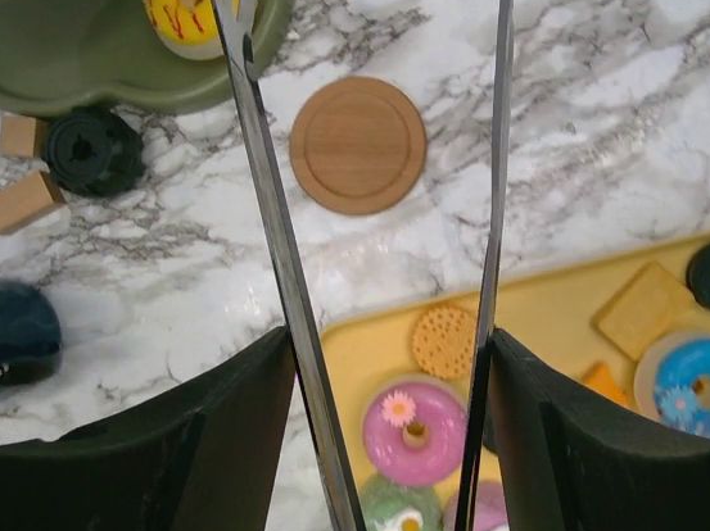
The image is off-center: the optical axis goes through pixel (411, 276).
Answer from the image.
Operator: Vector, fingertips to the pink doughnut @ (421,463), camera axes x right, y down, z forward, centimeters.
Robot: (1.2, 9.4, 15.3)
